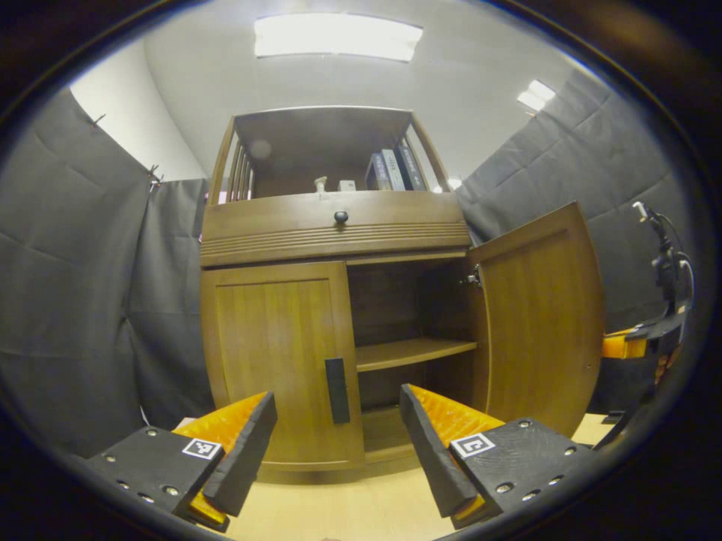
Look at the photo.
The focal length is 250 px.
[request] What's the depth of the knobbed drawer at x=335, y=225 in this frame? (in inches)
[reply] 19.3 inches.
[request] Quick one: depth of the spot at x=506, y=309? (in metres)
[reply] Roughly 0.407 metres from the viewpoint.
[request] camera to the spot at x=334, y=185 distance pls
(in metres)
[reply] 0.962 metres, roughly.
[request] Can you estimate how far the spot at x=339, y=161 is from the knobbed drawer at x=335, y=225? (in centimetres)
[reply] About 61.1 centimetres apart.
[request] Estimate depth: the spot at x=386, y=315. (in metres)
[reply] 0.804 metres from the camera.
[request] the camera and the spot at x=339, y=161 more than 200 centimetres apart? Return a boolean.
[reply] false
